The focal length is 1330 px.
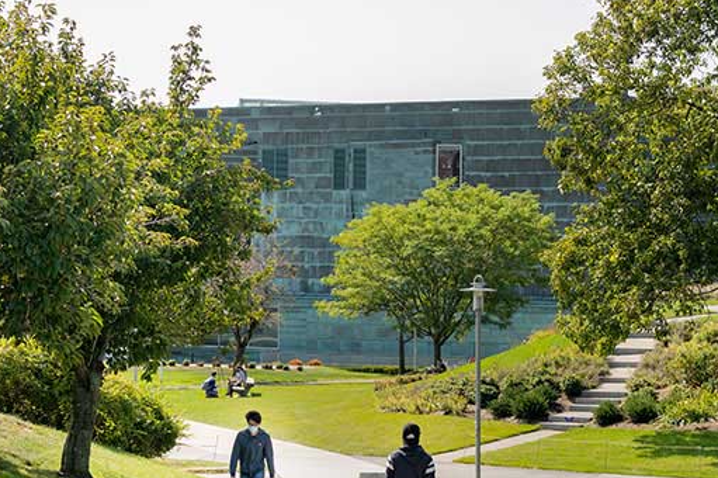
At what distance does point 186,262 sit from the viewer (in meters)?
25.4

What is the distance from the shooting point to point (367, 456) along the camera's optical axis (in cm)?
4123

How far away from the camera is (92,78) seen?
83.7 feet

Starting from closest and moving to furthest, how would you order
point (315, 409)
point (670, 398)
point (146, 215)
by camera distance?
point (146, 215) → point (670, 398) → point (315, 409)

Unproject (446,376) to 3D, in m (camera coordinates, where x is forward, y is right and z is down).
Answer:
(54.13, 3.53, 5.56)

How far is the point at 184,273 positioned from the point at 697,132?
15.8m

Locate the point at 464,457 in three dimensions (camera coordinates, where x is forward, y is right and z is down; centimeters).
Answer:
(3777, 298, 618)

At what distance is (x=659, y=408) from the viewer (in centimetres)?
4099

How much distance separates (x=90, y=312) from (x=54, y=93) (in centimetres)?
291

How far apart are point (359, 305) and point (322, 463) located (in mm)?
33512

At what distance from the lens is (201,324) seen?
2941 centimetres

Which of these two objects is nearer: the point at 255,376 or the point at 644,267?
the point at 644,267

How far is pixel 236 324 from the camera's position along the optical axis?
30.9 meters

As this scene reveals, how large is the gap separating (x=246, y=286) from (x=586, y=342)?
11.4 m

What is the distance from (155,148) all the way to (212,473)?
13.4 meters

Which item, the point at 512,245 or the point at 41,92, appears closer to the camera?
the point at 41,92

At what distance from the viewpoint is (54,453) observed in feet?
94.3

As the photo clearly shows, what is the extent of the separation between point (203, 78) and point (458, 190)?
46.4 meters

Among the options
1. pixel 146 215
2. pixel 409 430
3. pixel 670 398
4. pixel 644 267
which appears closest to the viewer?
pixel 409 430

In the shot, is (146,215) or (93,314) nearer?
(93,314)

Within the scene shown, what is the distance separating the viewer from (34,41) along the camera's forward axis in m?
18.2

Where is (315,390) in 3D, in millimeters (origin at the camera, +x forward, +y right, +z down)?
(63728, -2085, 7223)

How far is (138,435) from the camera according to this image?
35.4 metres
